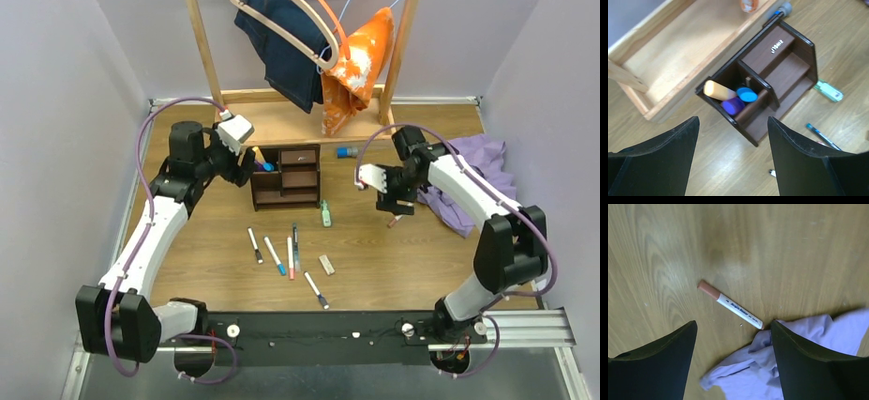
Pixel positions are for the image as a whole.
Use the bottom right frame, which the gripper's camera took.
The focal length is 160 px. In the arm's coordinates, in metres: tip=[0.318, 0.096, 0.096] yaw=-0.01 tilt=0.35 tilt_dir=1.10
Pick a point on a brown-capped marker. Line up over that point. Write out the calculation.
Brown-capped marker: at (730, 306)
Going straight down, the gripper lands at: (725, 285)
Offset right in the picture: about 0.005 m
Offset up in the picture: about -0.027 m
Picture right, in the arm's axes = (cos(yaw), sin(yaw)) = (cos(-0.01), sin(-0.01)) = (1.000, -0.010)
Picture up, in the arm's axes = (-sin(yaw), cos(yaw)) = (0.010, 1.000)
Move = offset right * picture right + offset up * picture up = 0.005 * (1.000, -0.010) + (-0.027) * (0.010, 1.000) = (0.005, -0.027) m
New position = tip + move = (0.318, 0.096) + (0.005, -0.027) = (0.323, 0.069) m
Distance to move = sqrt(0.005^2 + (-0.027)^2) = 0.027 m
Lined up before moving (within 0.02 m)? 0.027 >= 0.02, so no
